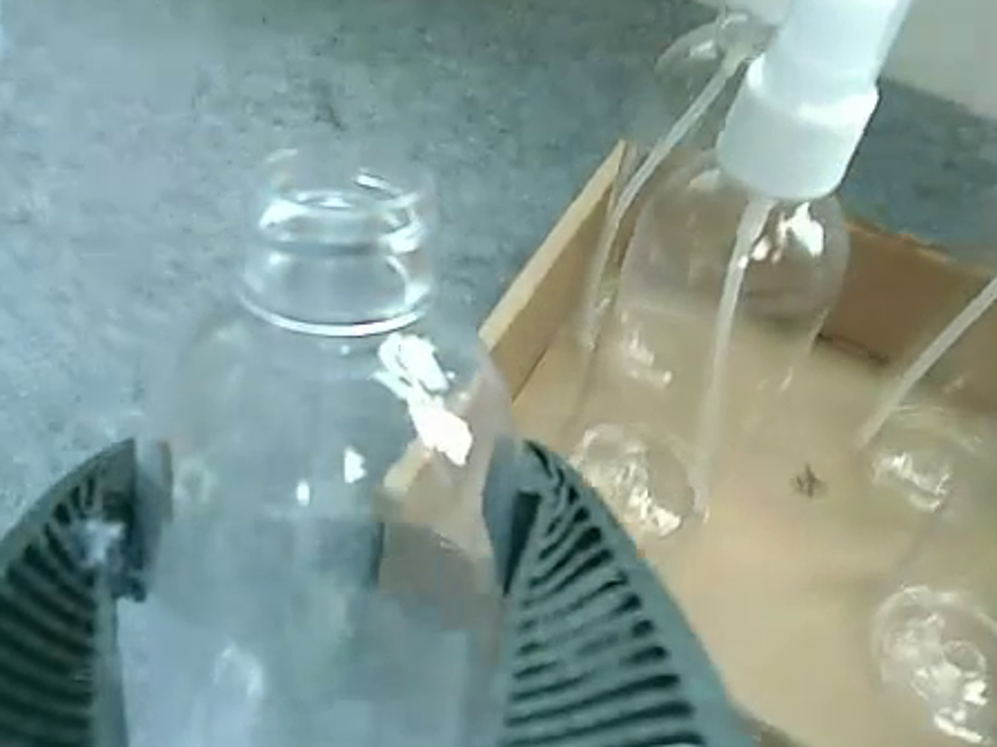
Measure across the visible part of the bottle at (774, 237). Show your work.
True size ≈ 3.9 cm
Edge pixels: (664, 180), (842, 273)
Size in the image = √((842 - 664)² + (273 - 180)²) = 201 px
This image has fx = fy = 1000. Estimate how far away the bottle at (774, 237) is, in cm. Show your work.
Distance = focal length × true size / size in the image = 1000 × 3.9 / 201 = 19.4 cm
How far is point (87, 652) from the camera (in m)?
0.094
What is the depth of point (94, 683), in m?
0.091
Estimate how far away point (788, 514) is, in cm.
25.3
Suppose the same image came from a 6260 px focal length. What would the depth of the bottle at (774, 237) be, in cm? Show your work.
Distance = focal length × true size / size in the image = 6260 × 3.9 / 201 = 121.5 cm
